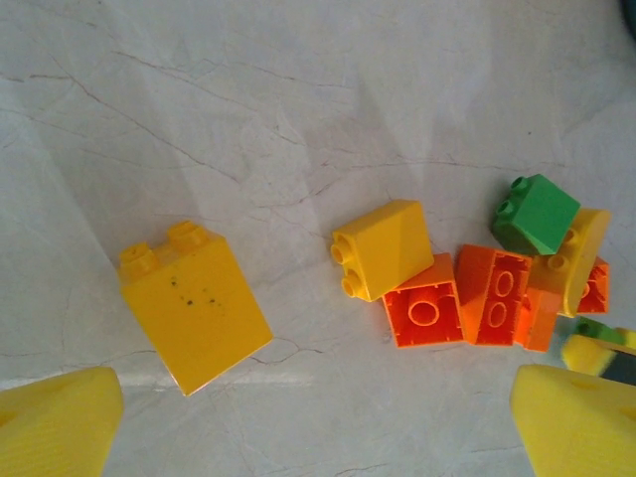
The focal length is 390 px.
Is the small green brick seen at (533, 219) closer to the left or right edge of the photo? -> right
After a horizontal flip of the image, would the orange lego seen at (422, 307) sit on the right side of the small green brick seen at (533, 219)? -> yes
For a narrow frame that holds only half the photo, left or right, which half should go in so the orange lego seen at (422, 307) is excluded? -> left
